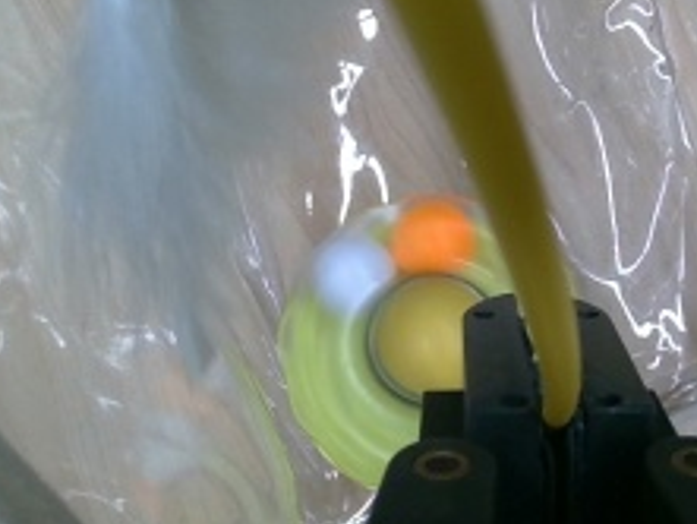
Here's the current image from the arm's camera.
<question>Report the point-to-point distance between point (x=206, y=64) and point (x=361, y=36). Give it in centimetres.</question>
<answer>I'd say 6.1 cm.</answer>
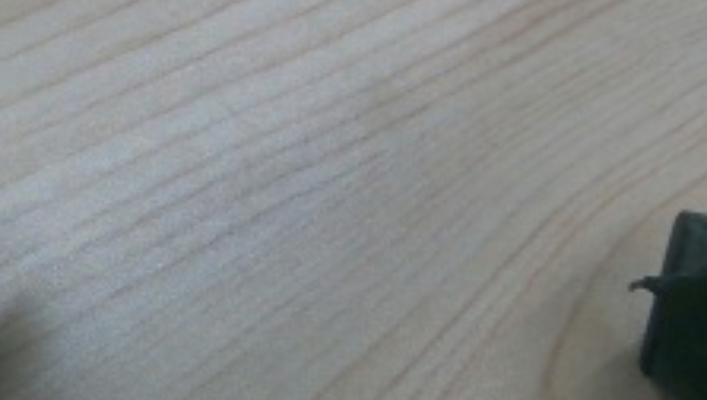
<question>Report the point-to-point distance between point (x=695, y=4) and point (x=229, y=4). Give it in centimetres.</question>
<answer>I'd say 9.0 cm.</answer>
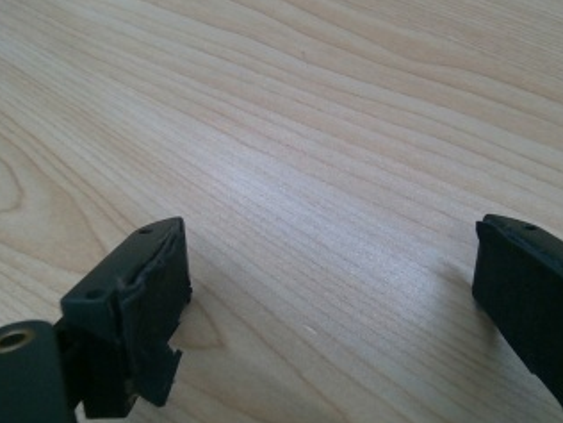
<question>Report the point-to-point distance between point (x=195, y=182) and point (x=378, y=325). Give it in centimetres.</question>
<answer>I'd say 6.9 cm.</answer>
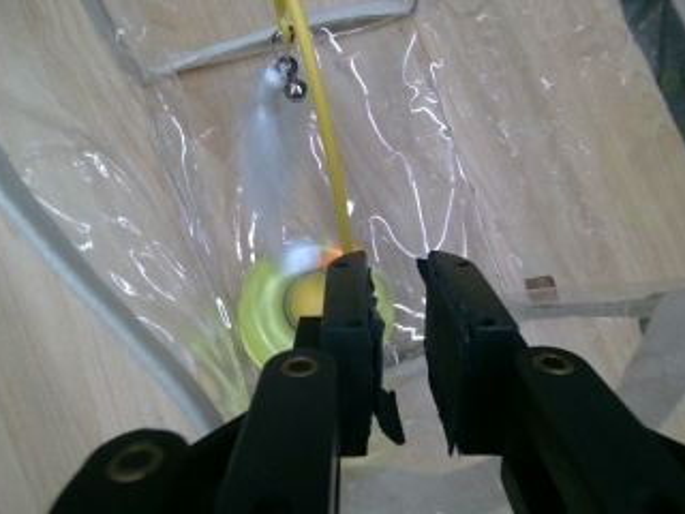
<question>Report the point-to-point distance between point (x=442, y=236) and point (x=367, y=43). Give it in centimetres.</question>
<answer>I'd say 14.9 cm.</answer>
